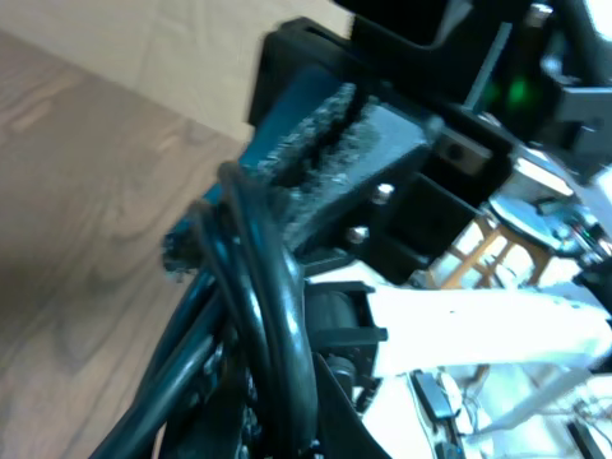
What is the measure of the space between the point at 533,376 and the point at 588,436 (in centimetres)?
36.5

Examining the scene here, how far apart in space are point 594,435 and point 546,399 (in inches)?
38.46

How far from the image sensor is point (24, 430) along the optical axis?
0.30 metres

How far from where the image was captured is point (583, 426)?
2.25 metres

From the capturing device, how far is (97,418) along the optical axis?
0.34 m

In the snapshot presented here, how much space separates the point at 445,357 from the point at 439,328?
29mm

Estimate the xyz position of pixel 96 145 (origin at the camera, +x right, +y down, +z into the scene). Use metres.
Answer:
(-0.317, -0.126, 0.606)

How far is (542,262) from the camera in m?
1.79

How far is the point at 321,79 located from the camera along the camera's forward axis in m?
0.14

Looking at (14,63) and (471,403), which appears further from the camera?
(471,403)

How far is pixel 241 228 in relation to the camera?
0.247ft

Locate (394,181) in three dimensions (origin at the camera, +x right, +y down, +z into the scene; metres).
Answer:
(0.027, -0.015, 0.132)

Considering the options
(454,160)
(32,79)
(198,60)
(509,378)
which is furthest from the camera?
(509,378)

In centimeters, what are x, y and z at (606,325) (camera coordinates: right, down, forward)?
(24.2, 7.8, 34.6)

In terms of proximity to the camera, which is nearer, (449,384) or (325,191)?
(325,191)

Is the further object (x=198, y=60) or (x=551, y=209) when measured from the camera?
(x=551, y=209)

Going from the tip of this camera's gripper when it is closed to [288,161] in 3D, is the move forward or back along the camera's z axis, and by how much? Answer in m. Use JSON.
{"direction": "forward", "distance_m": 0.027}

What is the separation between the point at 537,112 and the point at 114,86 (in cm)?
77.4

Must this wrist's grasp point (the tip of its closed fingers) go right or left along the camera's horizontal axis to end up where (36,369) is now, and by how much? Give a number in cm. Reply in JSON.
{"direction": "left", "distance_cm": 22.4}

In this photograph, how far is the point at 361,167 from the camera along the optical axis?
0.396 ft

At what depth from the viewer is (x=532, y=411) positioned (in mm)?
1634

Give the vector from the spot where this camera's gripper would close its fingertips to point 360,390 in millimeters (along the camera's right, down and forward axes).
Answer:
(57, 118, 297)

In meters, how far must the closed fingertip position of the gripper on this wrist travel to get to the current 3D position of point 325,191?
0.05

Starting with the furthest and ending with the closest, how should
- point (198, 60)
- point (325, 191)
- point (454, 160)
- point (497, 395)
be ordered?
point (497, 395) > point (198, 60) > point (454, 160) > point (325, 191)

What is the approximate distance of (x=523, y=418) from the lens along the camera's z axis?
1.65 meters

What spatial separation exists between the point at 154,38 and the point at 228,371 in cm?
79.6

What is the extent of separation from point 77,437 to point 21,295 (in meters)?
0.15
